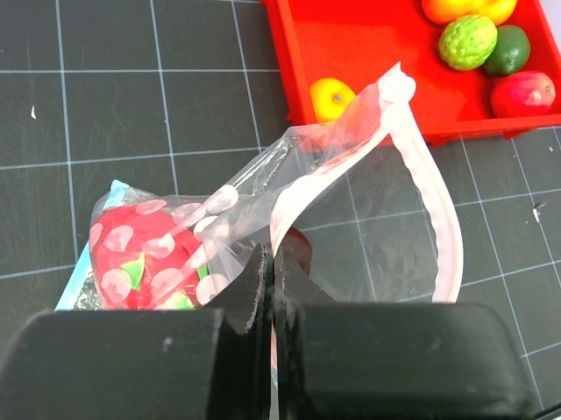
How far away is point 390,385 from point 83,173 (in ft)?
1.300

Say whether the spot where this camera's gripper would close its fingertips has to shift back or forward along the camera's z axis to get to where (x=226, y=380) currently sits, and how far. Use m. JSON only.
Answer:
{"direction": "back", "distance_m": 0.110}

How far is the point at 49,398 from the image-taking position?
0.029 m

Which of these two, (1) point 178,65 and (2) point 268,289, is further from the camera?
(1) point 178,65

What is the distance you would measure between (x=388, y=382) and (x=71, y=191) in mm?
393

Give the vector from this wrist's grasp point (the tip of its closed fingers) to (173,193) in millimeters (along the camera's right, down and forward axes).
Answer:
(-116, -38, 231)

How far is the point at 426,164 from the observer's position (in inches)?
6.55

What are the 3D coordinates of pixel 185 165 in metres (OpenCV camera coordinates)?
(-0.109, -0.052, 0.390)

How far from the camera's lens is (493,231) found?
1.631 ft

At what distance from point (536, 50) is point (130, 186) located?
0.620 m

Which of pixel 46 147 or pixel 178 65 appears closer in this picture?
pixel 46 147

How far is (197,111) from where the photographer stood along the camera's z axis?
41.0cm

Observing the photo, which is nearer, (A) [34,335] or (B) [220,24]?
(A) [34,335]

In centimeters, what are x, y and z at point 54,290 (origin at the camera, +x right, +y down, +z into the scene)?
(-21.7, 7.5, 32.6)

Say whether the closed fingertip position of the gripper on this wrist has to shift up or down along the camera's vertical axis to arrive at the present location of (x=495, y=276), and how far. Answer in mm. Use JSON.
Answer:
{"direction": "down", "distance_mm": 74}

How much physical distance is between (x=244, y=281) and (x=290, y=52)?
1.101 ft

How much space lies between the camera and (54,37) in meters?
0.382

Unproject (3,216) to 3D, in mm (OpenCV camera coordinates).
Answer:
(-267, 5, 328)

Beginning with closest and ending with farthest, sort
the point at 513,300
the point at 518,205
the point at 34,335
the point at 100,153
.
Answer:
the point at 34,335, the point at 100,153, the point at 513,300, the point at 518,205

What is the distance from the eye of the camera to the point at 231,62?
1.438ft

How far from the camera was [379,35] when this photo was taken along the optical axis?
0.516 m

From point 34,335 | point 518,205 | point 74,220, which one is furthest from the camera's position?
point 518,205

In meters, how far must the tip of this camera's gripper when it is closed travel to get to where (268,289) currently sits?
0.049

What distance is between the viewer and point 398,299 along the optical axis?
16.83 inches

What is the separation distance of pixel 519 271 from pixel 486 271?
6.2 cm

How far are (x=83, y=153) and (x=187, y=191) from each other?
0.114 meters

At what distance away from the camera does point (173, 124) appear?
0.398 m
